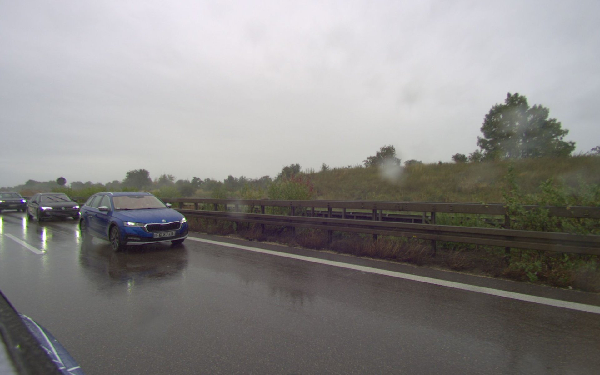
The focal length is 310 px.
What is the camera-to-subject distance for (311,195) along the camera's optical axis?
9.43m

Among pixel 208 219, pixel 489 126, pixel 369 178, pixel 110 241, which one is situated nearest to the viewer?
pixel 110 241

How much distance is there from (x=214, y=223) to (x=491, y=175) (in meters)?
29.7

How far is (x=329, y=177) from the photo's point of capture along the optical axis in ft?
149

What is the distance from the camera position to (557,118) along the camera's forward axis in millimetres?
41588

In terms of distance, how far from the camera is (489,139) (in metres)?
45.3

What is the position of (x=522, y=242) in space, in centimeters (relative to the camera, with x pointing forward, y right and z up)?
(531, 387, -94)

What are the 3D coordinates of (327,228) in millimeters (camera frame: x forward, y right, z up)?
(7951, 816, -1034)

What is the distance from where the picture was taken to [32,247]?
8623 mm

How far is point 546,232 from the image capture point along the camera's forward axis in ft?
16.7

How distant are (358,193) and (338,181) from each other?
7.78 m

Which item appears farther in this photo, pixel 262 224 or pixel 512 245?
pixel 262 224

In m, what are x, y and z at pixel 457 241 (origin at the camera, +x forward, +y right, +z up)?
(5.93, 3.08, -1.01)

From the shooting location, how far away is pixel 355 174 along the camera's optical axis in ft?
141

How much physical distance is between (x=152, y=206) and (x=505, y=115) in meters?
49.1

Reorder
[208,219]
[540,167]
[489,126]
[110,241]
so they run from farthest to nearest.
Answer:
1. [489,126]
2. [540,167]
3. [208,219]
4. [110,241]

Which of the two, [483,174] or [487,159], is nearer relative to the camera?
[483,174]

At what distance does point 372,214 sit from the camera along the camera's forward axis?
10.3 metres

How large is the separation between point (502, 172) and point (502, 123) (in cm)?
1598

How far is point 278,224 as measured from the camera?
9099 millimetres

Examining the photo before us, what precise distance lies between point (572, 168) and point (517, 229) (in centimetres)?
2914

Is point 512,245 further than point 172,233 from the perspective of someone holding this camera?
No

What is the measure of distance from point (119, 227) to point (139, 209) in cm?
91
